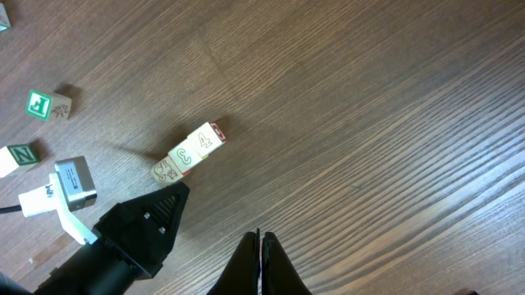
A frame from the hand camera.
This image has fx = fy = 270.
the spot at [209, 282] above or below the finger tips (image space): below
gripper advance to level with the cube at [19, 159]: 8.6 inches
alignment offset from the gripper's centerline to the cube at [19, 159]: left by 11.9 inches / down by 3.1 inches
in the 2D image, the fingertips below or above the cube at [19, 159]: below
